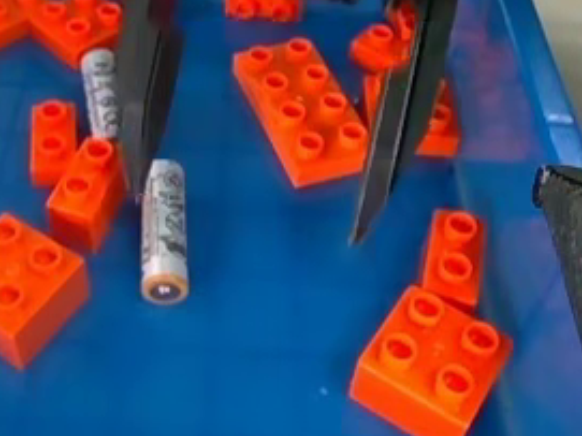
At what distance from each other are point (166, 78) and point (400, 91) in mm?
67

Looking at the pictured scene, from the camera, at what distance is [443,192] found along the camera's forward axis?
0.907 feet

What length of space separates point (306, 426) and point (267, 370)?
0.018 m

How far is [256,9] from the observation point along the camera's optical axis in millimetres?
319

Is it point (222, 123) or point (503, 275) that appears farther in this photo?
point (222, 123)

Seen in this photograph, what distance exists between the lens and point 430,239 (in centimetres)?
24.5

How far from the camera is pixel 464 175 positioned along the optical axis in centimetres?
27.6

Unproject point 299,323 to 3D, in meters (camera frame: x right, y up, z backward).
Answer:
(0.002, -0.029, -0.243)

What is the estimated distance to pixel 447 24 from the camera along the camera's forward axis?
0.754 feet

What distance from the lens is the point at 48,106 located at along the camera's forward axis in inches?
10.49

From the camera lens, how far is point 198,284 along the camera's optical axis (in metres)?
0.247

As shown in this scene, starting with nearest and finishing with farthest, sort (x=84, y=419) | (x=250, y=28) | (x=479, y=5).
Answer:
(x=84, y=419), (x=479, y=5), (x=250, y=28)

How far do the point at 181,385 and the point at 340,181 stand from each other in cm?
8.6

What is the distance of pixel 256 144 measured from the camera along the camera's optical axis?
28.1cm

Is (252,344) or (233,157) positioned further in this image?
(233,157)

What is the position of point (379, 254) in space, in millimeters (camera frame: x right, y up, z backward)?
(25, -10, -259)

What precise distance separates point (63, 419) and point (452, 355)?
0.100 m

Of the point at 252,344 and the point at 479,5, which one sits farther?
the point at 479,5

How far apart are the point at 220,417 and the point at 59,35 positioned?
0.154 meters

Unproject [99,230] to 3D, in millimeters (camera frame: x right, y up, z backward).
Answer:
(-56, -4, -245)

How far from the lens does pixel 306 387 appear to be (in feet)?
0.758

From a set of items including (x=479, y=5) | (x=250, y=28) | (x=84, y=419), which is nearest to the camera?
(x=84, y=419)

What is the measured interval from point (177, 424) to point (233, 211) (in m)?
0.071
